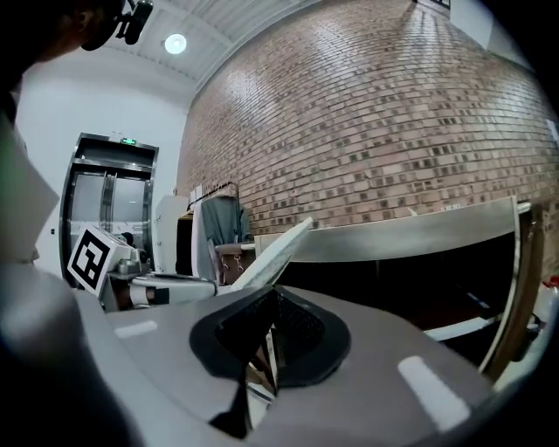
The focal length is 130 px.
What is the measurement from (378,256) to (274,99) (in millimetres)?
1538

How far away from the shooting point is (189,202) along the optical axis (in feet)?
6.836

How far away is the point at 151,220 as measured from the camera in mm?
2216

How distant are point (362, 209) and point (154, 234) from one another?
343.7cm

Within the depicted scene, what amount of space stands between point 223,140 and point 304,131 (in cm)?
116.7

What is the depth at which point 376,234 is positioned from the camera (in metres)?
0.238

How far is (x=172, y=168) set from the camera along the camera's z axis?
266.8 cm

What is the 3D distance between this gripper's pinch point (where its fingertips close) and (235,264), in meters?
0.438

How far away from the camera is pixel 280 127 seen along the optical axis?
100.8 cm

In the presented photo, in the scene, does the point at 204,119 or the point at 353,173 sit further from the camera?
the point at 204,119

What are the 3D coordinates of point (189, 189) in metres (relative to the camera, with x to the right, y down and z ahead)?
(-1.502, -0.539, 2.089)

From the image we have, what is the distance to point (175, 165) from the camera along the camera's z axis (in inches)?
107.93

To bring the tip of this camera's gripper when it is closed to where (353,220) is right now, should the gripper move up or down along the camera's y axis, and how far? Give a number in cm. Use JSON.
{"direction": "up", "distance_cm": 5.2}

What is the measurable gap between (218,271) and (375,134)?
1.270 m

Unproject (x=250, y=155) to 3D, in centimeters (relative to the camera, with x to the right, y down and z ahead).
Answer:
(-24.0, -62.9, 120.7)

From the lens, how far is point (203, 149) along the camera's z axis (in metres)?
1.877

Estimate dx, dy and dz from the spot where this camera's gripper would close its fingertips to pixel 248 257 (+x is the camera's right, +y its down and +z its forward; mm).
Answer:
(-87, 79, 352)

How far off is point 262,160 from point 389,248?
1.129 meters

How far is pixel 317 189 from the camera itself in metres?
0.835

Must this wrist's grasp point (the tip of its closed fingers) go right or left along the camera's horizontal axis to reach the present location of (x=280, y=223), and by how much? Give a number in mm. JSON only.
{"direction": "right", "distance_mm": 51}

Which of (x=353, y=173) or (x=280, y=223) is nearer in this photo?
(x=353, y=173)

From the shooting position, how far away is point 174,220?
1872mm

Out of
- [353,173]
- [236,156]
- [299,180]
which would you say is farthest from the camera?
[236,156]

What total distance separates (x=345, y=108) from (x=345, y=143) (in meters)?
0.297

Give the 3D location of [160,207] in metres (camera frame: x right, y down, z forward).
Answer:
(-2.067, -0.233, 1.953)

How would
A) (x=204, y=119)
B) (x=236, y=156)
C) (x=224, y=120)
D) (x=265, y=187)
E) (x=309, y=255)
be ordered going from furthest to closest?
(x=204, y=119) → (x=224, y=120) → (x=236, y=156) → (x=265, y=187) → (x=309, y=255)
